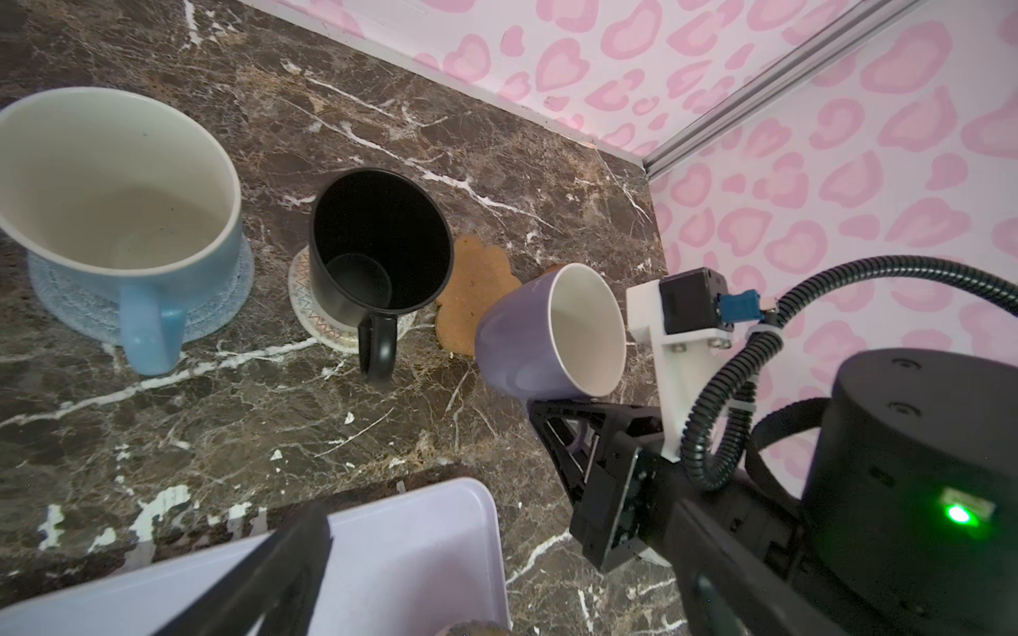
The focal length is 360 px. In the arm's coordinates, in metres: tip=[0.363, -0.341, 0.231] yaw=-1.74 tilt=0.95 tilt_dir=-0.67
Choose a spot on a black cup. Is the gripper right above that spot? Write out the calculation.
Black cup: at (379, 248)
Going straight down, the gripper lands at: (328, 476)
Gap right in the picture: about 0.011 m
Gap up in the picture: about 0.166 m
Picture right, in the arm's axes = (cos(yaw), sin(yaw)) = (cos(-1.74), sin(-1.74)) = (-0.168, -0.986)
Picture up, in the arm's axes = (-sin(yaw), cos(yaw)) = (0.986, -0.168)
Move = gap right * picture right + gap up * picture up = 0.011 * (-0.168, -0.986) + 0.166 * (0.986, -0.168) = (0.162, -0.039) m
Goal = tip + move = (0.363, -0.341) + (0.162, -0.039) = (0.525, -0.380) m
Distance to move = sqrt(0.162^2 + (-0.039)^2) = 0.167 m
Lined up (within 0.02 m)? 0.167 >= 0.02, so no
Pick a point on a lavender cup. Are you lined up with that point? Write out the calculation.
Lavender cup: at (549, 345)
Going straight down, the gripper lands at: (328, 476)
Gap right in the picture: about 0.090 m
Gap up in the picture: about 0.073 m
Picture right, in the arm's axes = (cos(yaw), sin(yaw)) = (cos(-1.74), sin(-1.74)) = (-0.168, -0.986)
Picture up, in the arm's axes = (-sin(yaw), cos(yaw)) = (0.986, -0.168)
Move = gap right * picture right + gap up * picture up = 0.090 * (-0.168, -0.986) + 0.073 * (0.986, -0.168) = (0.057, -0.101) m
Goal = tip + move = (0.363, -0.341) + (0.057, -0.101) = (0.420, -0.442) m
Distance to move = sqrt(0.057^2 + (-0.101)^2) = 0.116 m
Lined up (within 0.02 m)? 0.116 >= 0.02, so no
